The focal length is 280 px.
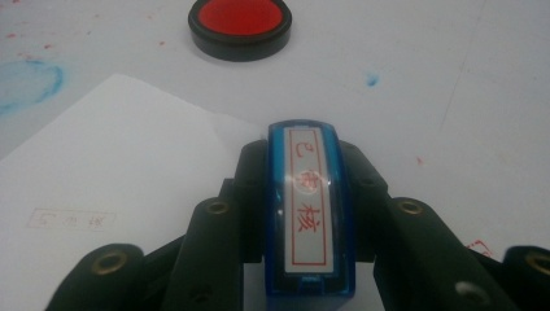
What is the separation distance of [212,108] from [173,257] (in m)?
0.102

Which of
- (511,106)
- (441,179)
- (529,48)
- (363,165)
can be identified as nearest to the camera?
(363,165)

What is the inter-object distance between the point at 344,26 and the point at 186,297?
8.21 inches

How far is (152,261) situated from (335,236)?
46mm

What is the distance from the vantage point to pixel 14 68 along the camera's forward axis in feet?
0.557

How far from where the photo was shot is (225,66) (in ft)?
0.578

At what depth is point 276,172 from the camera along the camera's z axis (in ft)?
0.271

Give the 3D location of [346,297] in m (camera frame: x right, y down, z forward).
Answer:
(0.019, 0.037, 0.073)

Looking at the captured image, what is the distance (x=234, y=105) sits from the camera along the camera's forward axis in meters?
0.158

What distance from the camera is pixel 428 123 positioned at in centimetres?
15.6

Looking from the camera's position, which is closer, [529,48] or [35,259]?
[35,259]

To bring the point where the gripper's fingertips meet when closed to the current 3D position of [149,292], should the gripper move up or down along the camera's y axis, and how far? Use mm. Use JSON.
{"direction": "down", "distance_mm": 23}

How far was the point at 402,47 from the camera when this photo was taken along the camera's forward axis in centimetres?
19.4

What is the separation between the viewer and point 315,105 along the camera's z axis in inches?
6.32

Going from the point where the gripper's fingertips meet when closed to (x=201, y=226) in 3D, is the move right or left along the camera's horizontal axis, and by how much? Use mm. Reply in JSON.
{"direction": "left", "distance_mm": 26}

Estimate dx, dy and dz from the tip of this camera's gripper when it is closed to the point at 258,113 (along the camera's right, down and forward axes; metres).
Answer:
(-0.017, -0.030, 0.043)

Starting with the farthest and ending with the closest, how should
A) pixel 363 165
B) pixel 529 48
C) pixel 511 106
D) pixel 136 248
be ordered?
pixel 529 48 > pixel 511 106 > pixel 363 165 > pixel 136 248

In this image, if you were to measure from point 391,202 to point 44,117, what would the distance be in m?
0.174

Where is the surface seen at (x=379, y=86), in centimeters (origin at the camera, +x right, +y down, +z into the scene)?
(6.4, -4.2, 17.1)

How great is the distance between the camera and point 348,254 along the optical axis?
74mm

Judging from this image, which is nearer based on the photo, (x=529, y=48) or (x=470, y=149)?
(x=470, y=149)

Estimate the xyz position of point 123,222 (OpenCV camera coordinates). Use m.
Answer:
(-0.064, 0.029, 0.119)

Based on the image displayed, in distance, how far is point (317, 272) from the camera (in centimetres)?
7.2

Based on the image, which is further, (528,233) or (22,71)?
(22,71)

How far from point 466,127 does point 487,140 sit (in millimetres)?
12

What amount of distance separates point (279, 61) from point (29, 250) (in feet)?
0.515

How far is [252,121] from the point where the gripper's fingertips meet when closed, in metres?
0.052
